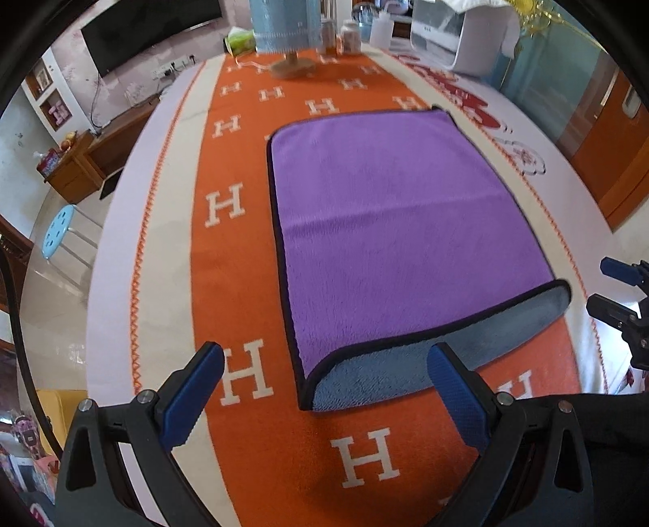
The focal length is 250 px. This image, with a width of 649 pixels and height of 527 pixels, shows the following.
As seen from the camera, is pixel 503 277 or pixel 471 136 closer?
pixel 503 277

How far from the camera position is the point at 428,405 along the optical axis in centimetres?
16.4

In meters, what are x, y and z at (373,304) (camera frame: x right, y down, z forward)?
(0.040, 0.024, 0.195)

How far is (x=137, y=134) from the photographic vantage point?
1309 millimetres

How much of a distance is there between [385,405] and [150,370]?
0.209m

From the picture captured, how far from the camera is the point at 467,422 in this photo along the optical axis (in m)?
0.065

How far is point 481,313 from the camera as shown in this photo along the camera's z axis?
183 millimetres

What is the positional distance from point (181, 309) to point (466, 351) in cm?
24.8

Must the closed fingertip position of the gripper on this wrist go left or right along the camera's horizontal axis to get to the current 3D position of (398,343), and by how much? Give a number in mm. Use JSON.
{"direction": "right", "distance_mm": 56}

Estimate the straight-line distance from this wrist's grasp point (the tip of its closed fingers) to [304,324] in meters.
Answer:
0.062

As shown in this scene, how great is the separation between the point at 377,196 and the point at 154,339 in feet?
0.854

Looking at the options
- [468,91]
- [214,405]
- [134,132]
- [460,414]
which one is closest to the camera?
[460,414]

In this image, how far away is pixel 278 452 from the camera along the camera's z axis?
0.154m

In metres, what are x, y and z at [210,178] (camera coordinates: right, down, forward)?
(-0.138, -0.119, 0.269)

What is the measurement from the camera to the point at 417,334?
0.177 m

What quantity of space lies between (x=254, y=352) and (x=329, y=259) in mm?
100

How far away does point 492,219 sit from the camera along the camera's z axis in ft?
0.738

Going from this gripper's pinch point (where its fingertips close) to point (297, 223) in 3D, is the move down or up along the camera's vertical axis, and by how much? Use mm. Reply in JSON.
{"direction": "up", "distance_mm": 82}

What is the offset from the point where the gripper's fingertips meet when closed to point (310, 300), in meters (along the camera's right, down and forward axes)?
(-0.010, -0.015, 0.068)

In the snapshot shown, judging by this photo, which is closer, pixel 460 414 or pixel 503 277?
pixel 460 414

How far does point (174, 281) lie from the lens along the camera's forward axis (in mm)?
214

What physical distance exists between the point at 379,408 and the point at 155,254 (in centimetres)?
26.5

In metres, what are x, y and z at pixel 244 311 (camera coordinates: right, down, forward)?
(-0.066, 0.031, 0.201)

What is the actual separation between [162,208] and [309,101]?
0.275m

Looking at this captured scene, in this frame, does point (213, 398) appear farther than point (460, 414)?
Yes

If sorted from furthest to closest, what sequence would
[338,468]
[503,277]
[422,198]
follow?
[422,198]
[503,277]
[338,468]

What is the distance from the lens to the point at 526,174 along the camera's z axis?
266mm
